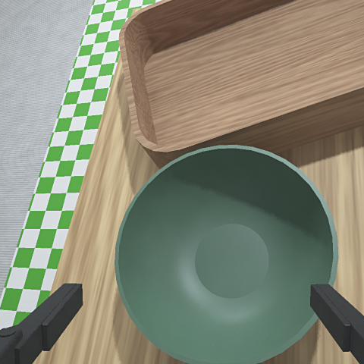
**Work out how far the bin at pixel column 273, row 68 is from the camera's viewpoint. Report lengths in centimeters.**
The depth is 35.1 cm.

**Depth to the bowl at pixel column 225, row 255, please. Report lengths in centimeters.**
It's 28.2 cm away.

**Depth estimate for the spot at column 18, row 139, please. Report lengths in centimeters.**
Roughly 148.9 cm.

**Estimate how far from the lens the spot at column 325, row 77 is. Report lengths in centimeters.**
32.8 cm, roughly.

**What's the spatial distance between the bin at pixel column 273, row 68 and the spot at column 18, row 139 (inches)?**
54.5 in or so.

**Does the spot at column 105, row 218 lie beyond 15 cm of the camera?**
yes

